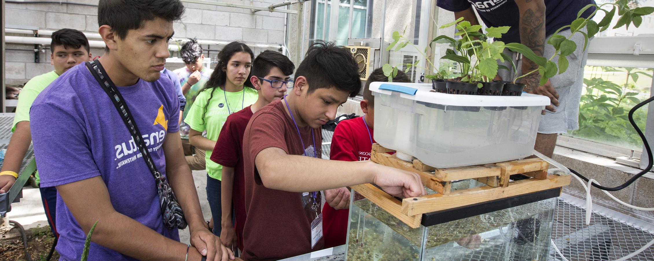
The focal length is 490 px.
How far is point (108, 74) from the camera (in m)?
1.309
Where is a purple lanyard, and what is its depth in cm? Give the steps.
Location: (314, 139)
Endpoints: (285, 95), (315, 202)
Apparent size = √((315 - 285)² + (202 - 95)²) = 111 px
Real size ≈ 36.3 cm
Distance from the camera = focal length × real size / apparent size = 490 × 36.3 / 111 = 160.2 cm
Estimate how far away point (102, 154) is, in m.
1.263
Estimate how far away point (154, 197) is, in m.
1.437
